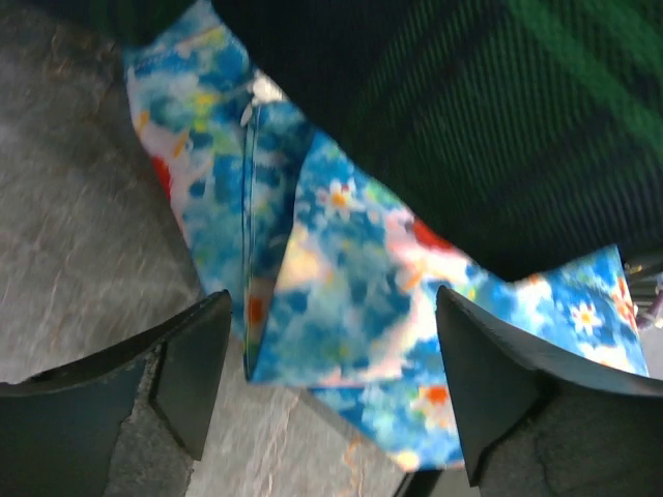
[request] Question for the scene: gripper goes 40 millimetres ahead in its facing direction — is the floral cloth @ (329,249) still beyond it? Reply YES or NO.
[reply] NO
